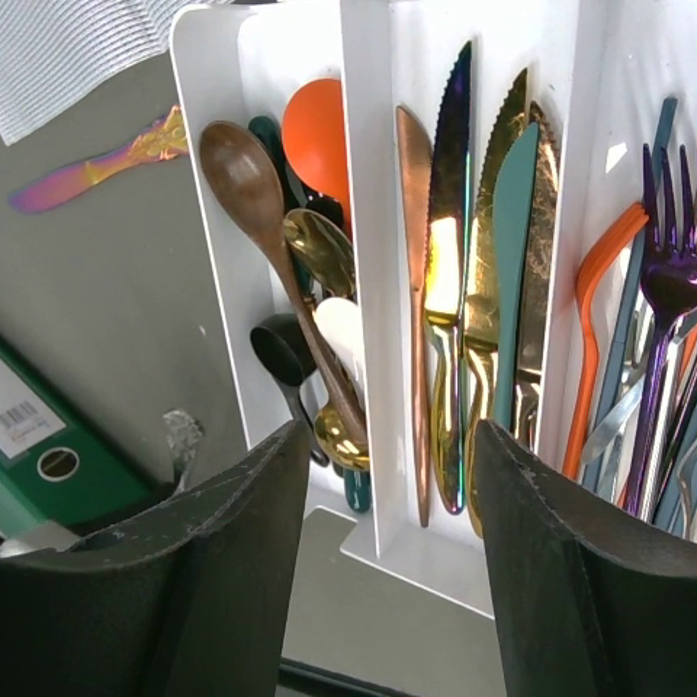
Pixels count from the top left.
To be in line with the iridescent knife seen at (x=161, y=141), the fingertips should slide 4.9 in left.
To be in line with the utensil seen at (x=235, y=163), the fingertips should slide 2.6 in left.
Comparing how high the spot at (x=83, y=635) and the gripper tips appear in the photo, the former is lower.
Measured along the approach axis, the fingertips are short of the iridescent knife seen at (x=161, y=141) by 7.7 in.
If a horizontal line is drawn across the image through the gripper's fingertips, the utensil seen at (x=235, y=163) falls above it.
